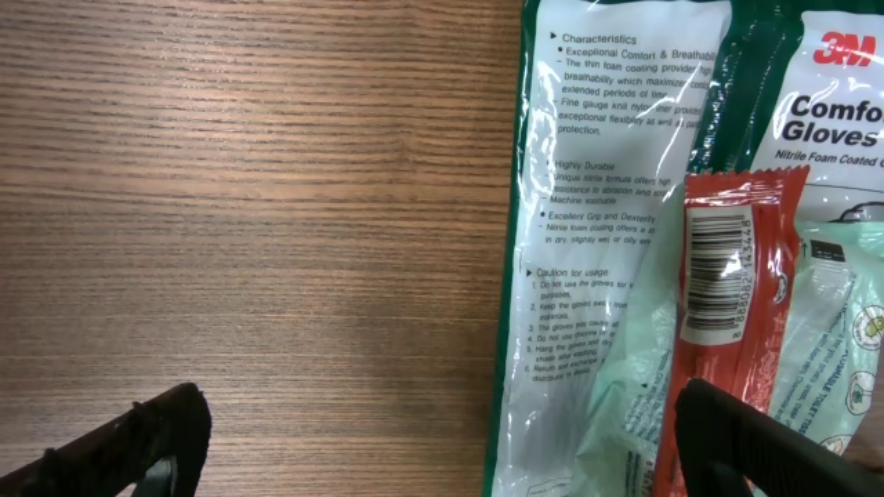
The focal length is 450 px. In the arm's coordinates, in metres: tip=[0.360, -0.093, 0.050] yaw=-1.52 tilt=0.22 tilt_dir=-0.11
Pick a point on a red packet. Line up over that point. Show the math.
Red packet: pixel (725, 276)
Going straight down, the gripper lands at: (435, 306)
Offset right in the picture ≈ 0.063 m
Offset up in the picture ≈ 0.027 m
Picture right, in the arm's axes = (cos(yaw), sin(yaw)) = (cos(-1.52), sin(-1.52)) = (0.051, -0.999)
Picture up, in the arm's axes = (-sin(yaw), cos(yaw)) = (0.999, 0.051)
Move = offset right × picture right + offset up × picture up = 0.063 × (0.051, -0.999) + 0.027 × (0.999, 0.051) = (0.030, -0.062) m
New position = tip + move = (0.360, -0.093) + (0.030, -0.062) = (0.390, -0.155) m
Length of the move = √(0.030² + (-0.062)²) = 0.069 m
Lined up before moving (within 0.02 m)? 0.069 ≥ 0.02, so no
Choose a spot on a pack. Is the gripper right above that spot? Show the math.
Pack: pixel (623, 249)
Going straight down, the gripper lands at: (435, 306)
Offset right in the picture ≈ 0.057 m
Offset up in the picture ≈ 0.023 m
Picture right, in the arm's axes = (cos(yaw), sin(yaw)) = (cos(-1.52), sin(-1.52)) = (0.051, -0.999)
Picture up, in the arm's axes = (-sin(yaw), cos(yaw)) = (0.999, 0.051)
Move = offset right × picture right + offset up × picture up = 0.057 × (0.051, -0.999) + 0.023 × (0.999, 0.051) = (0.026, -0.056) m
New position = tip + move = (0.360, -0.093) + (0.026, -0.056) = (0.386, -0.149) m
Length of the move = √(0.026² + (-0.056)²) = 0.062 m
Lined up (within 0.02 m)? 0.062 ≥ 0.02, so no
